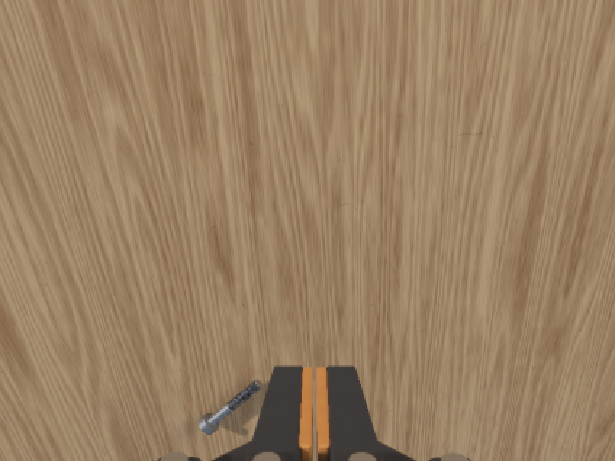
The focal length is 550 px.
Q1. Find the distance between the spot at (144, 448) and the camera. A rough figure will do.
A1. It's roughly 10 inches from the lens.

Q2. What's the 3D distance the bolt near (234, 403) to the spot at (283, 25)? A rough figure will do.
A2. My estimate is 6 inches.

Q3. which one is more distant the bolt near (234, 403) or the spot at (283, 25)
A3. The bolt near (234, 403), by depth.

